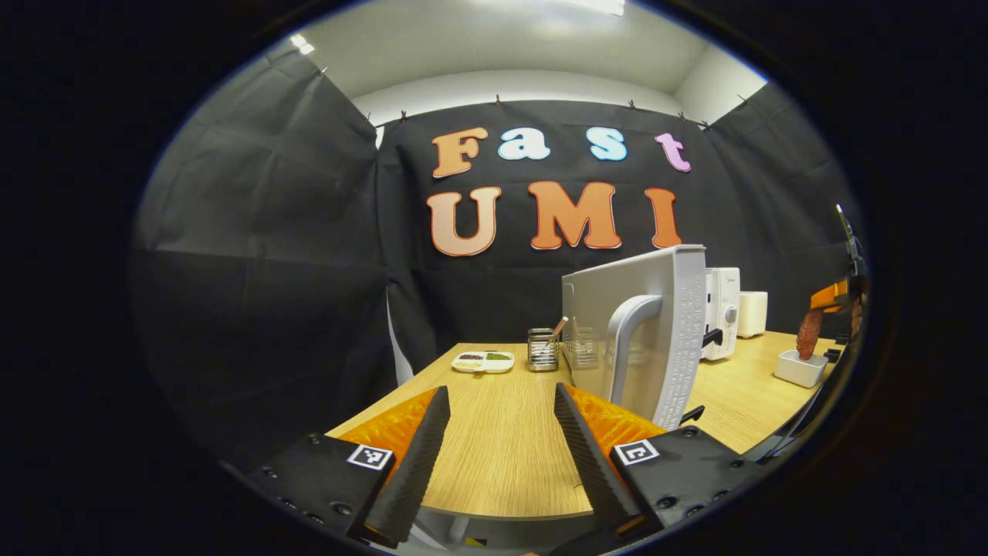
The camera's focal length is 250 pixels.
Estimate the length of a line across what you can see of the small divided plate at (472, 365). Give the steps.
Physical size ~ 16.2 cm
Opposite edges: (452, 361), (514, 361)
Apparent size = 514 - 452 = 62 px
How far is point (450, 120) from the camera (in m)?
1.046
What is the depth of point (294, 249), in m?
0.550
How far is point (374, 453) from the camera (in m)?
0.066
